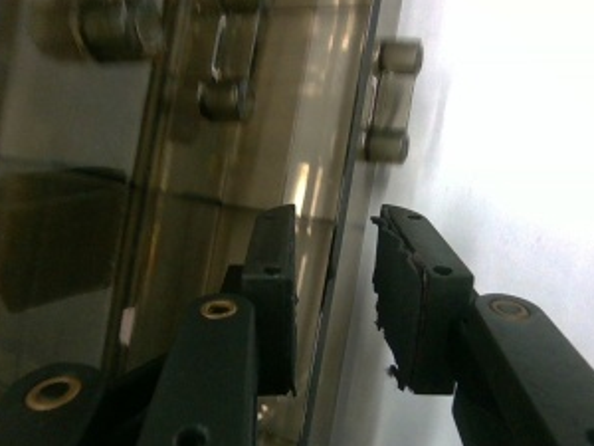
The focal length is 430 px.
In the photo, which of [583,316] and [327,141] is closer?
[583,316]

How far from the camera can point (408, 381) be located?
0.250 feet

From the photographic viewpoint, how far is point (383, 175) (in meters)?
0.139

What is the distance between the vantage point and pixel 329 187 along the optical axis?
0.144 m

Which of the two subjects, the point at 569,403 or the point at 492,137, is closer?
the point at 569,403

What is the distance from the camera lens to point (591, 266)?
0.389 feet

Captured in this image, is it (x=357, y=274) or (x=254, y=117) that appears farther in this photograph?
(x=254, y=117)

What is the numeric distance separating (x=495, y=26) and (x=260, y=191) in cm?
9.0

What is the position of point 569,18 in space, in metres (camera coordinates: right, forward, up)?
(0.079, 0.124, 0.059)

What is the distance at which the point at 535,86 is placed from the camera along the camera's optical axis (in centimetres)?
12.6

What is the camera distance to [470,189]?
130 mm

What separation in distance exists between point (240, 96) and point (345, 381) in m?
0.094

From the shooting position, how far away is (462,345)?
0.069m

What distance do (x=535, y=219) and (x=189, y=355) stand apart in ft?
0.352

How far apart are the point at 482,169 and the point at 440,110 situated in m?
0.023

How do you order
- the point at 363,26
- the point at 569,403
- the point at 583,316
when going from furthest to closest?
the point at 363,26 > the point at 583,316 > the point at 569,403

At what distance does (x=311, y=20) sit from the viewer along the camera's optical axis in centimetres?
15.0

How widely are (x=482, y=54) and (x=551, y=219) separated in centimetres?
5.4

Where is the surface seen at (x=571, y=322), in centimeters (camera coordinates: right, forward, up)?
(7.7, 11.9, -2.8)

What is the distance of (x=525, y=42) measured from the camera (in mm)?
127

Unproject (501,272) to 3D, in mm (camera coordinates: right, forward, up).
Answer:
(60, 126, -15)

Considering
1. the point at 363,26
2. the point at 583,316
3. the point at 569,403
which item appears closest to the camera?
the point at 569,403
